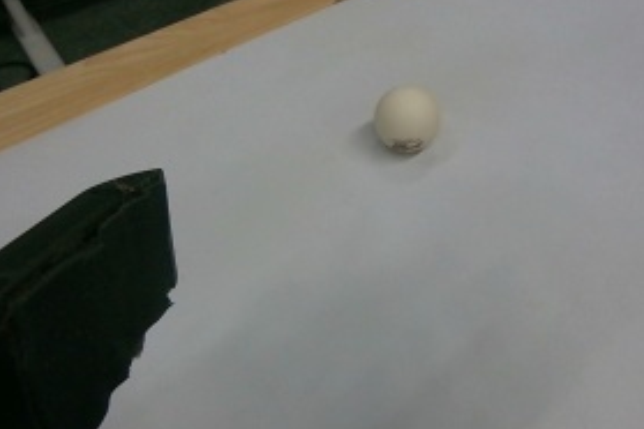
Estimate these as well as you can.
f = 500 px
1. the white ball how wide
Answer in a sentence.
Width-wise, the white ball comes in at 3.8cm.
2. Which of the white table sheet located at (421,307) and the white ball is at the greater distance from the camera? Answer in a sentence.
Depth comparison of the white table sheet and the white ball: the farther is the white ball.
